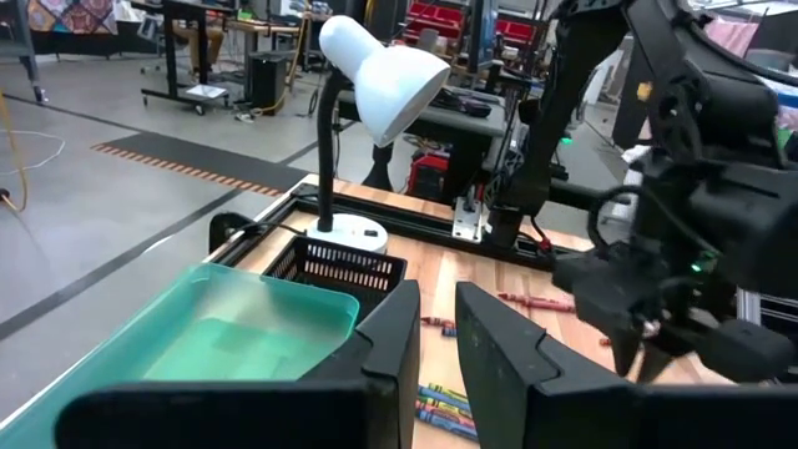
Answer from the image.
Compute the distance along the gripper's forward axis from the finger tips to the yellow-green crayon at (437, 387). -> About 24.0 cm.
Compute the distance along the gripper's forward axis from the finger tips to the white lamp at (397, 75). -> About 38.8 cm.
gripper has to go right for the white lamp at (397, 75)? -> no
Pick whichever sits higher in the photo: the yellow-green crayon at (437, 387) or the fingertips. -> The fingertips.
